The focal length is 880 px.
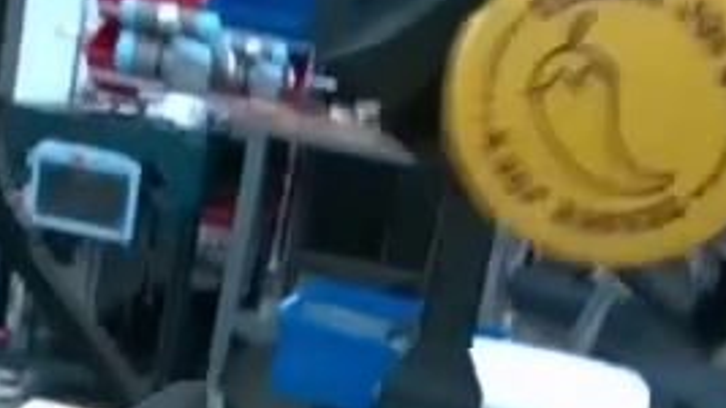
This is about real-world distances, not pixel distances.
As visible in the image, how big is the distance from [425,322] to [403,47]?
44.7 centimetres

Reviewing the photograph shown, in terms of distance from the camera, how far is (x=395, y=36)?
170 millimetres

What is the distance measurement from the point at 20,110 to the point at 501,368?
1.616 meters

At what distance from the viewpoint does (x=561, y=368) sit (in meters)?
1.808

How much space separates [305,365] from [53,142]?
1039 millimetres

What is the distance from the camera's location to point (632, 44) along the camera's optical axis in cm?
12.2

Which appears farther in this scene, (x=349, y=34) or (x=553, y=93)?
(x=349, y=34)

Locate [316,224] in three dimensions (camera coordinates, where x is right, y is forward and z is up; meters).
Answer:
(-0.155, 2.972, -0.074)

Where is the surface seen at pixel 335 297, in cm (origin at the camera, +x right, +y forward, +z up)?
(-7.1, 228.6, -24.8)

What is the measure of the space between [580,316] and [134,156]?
1.454 metres

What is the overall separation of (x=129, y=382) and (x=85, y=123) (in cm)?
206.5

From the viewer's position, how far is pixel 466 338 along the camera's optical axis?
23.69 inches

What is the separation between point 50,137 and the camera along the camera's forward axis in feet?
8.422

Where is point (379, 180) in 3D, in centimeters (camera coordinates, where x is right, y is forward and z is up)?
(5.4, 293.3, 7.1)

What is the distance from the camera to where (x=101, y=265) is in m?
2.688

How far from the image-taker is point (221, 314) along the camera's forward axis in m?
2.625

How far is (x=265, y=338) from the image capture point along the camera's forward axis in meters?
2.628

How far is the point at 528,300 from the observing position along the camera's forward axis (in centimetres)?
302.6
